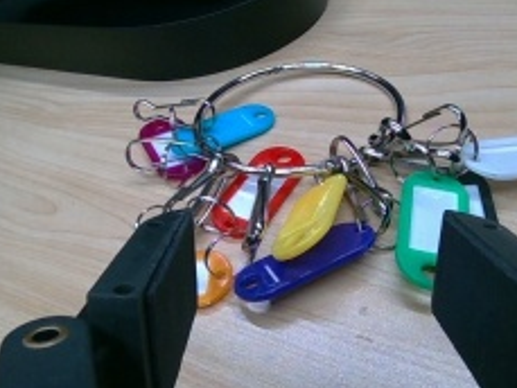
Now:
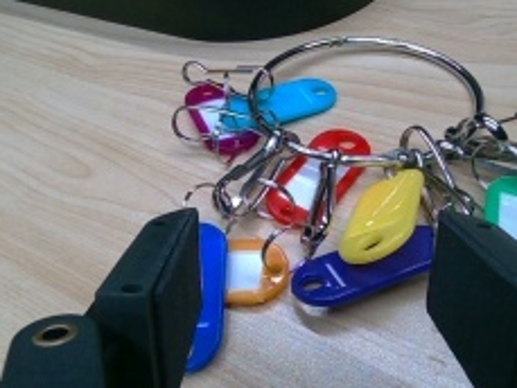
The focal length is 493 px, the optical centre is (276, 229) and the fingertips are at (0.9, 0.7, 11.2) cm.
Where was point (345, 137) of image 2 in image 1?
[282, 154]
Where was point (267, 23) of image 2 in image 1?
[210, 60]
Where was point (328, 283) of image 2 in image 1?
[265, 280]
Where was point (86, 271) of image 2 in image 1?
[54, 296]
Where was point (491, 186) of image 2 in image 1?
[406, 181]
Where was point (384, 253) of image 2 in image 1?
[306, 247]
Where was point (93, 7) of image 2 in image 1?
[55, 61]
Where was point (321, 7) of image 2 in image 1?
[260, 41]
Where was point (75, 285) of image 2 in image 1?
[44, 308]
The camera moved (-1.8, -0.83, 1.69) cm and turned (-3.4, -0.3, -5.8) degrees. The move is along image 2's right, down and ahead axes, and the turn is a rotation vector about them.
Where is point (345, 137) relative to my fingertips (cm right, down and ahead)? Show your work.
Match in image 1: (282, 154)
Lens distortion: small
Without the rotation = (282, 154) rotated by (3.4, 0.3, 5.8) degrees = (294, 125)
Shift in x = 294 − 345 = -51 px
Pixels from centre = 294 − 276 = 18 px
Depth = (focal length × move right − pixels from centre × move ahead) ÷ shift = (493 × (-1.8) − 18 × 1.69) ÷ (-51) = (-887.4 − 30.42) ÷ (-51) = -917.82 ÷ (-51) = 18.0 cm
Right of the camera = (x − centre x) × depth ÷ focal length = (345 − 276) × 18.0 ÷ 493 = 2.5 cm
Down from the camera = (y − centre y) × depth ÷ focal length = (137 − 229) × 18.0 ÷ 493 = -3.4 cm
Offset = (right, down, depth) − fingertips = (2.5, -3.4, 18.0) − (0.9, 0.7, 11.2) = (1.6, -4.1, 6.8) cm
Between the fingers? no
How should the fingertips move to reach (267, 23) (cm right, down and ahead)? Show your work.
Match in image 1: (210, 60)
Lens distortion: small
Without the rotation = (210, 60) rotated by (3.4, 0.3, 5.8) degrees = (230, 21)
Shift in x = 230 − 267 = -37 px
Pixels from centre = 230 − 276 = -46 px
Depth = (focal length × move right − pixels from centre × move ahead) ÷ shift = (493 × (-1.8) − (-46) × 1.69) ÷ (-37) = (-887.4 − (-77.74)) ÷ (-37) = -809.66 ÷ (-37) = 21.9 cm
Right of the camera = (x − centre x) × depth ÷ focal length = (267 − 276) × 21.9 ÷ 493 = -0.4 cm
Down from the camera = (y − centre y) × depth ÷ focal length = (23 − 229) × 21.9 ÷ 493 = -9.2 cm
Offset = (right, down, depth) − fingertips = (-0.4, -9.2, 21.9) − (0.9, 0.7, 11.2) = (-1.3, -9.9, 10.7) cm
Between the fingers? no
